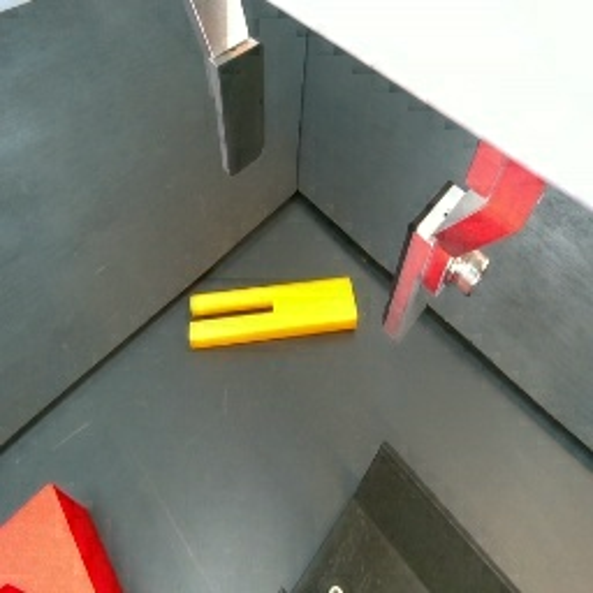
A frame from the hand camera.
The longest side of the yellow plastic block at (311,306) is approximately 154 mm.
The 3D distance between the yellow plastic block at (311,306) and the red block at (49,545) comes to 225 mm.
